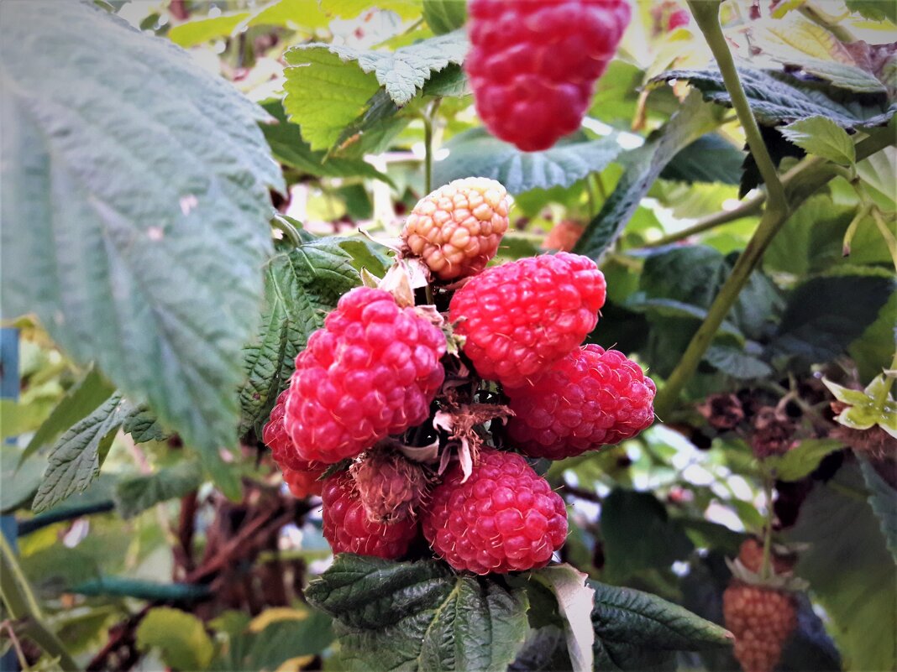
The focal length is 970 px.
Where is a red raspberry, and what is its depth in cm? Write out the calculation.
Pixel: (364, 377)
Edges: (299, 455), (416, 312)
Size in the image = √((416 − 299)² + (455 − 312)²) = 185 px
True size ≈ 2.3 cm
Distance = focal length × true size ÷ size in the image = 970 × 2.3 ÷ 185 = 12.1 cm
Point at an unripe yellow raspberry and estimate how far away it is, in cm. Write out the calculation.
Pixel: (458, 226)
Edges: (422, 259), (503, 187)
Size in the image = √((503 − 422)² + (259 − 187)²) = 108 px
True size ≈ 1.5 cm
Distance = focal length × true size ÷ size in the image = 970 × 1.5 ÷ 108 = 13.5 cm
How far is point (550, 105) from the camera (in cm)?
9.4
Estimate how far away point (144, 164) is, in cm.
10.9
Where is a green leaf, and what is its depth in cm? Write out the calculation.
Pixel: (291, 320)
Edges: (241, 434), (331, 238)
Size in the image = √((331 − 241)² + (434 − 238)²) = 216 px
True size ≈ 3.4 cm
Distance = focal length × true size ÷ size in the image = 970 × 3.4 ÷ 216 = 15.3 cm
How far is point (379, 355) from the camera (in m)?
0.121
